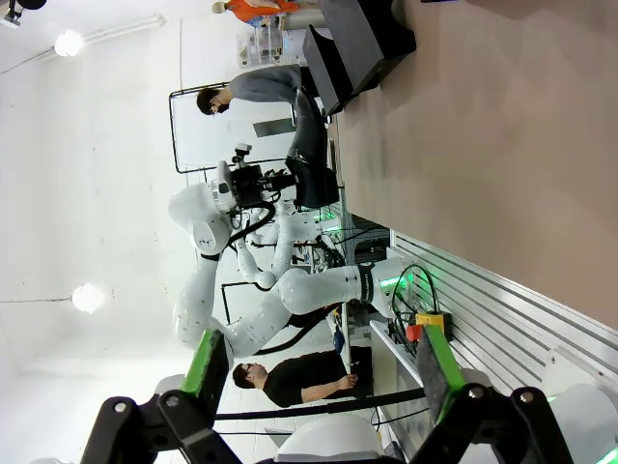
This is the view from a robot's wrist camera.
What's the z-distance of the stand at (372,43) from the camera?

about 52 centimeters

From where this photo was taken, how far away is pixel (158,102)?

about 465 centimeters

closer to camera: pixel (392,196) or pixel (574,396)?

pixel (574,396)

